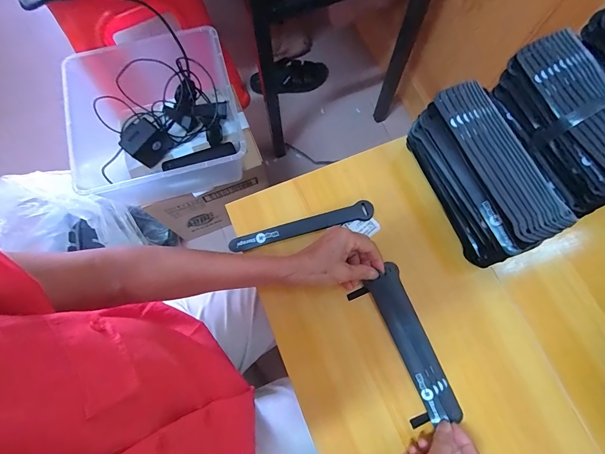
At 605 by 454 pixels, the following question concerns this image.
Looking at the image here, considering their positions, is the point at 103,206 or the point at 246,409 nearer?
the point at 246,409

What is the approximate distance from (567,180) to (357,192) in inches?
10.64

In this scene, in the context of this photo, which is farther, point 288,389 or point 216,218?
point 216,218

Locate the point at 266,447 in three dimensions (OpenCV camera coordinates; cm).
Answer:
(-5.1, 30.8, 45.7)

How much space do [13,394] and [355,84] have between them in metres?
1.168

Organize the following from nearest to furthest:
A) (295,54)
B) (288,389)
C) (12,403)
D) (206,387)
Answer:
(12,403) → (206,387) → (288,389) → (295,54)

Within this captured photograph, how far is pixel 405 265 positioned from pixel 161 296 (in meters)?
0.352

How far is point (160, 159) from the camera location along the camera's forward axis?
71.0cm

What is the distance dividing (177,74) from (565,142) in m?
0.681

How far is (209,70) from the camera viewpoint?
2.263ft

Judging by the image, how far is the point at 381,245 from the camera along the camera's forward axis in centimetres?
51.3

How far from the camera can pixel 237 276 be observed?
1.232 ft

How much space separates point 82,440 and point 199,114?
64.4 cm

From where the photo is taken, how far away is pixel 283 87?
109.9 cm

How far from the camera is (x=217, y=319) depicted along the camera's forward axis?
51.7 centimetres

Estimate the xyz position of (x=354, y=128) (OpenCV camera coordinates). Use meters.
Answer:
(0.180, -0.342, 1.133)

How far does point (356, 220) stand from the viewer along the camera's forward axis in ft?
1.484

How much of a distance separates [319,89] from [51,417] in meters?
1.143

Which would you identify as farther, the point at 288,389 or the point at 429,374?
the point at 288,389

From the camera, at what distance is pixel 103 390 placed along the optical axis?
221 millimetres

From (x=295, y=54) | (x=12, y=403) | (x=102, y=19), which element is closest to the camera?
(x=12, y=403)

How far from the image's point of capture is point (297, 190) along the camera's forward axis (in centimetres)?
47.6

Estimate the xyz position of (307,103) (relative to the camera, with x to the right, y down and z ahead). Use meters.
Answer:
(0.016, -0.419, 1.111)
